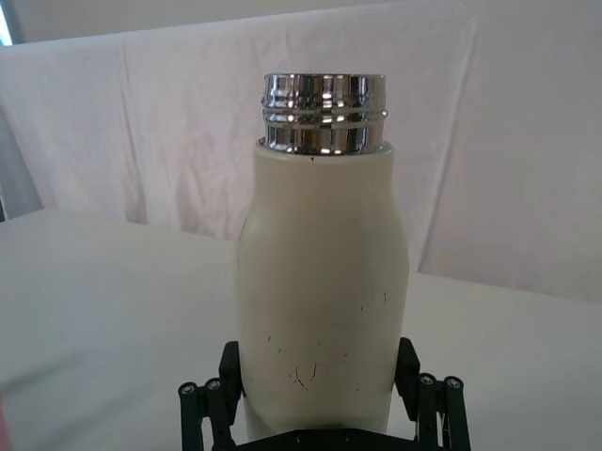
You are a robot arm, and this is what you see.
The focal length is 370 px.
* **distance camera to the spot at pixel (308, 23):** 18.3 in
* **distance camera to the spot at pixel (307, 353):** 5.2 in
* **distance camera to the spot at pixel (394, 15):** 16.4 in
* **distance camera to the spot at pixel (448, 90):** 16.5 in
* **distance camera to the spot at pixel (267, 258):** 4.9 in
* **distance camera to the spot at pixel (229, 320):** 14.8 in
